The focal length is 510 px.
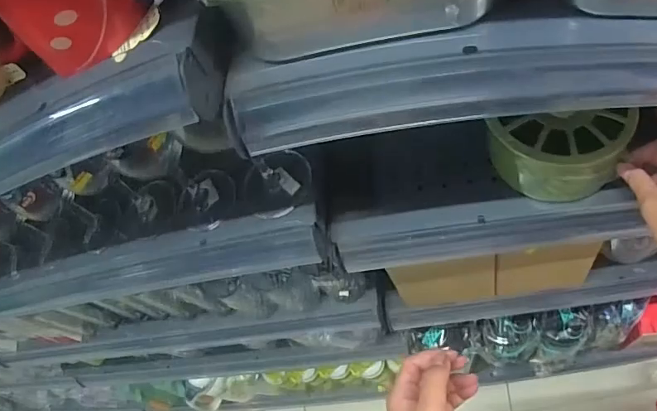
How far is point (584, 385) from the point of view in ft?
3.82

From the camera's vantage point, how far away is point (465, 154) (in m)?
0.52

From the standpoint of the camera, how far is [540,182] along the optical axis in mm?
465

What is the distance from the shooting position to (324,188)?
0.54 metres

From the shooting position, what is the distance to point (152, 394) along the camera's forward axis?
1.25 m
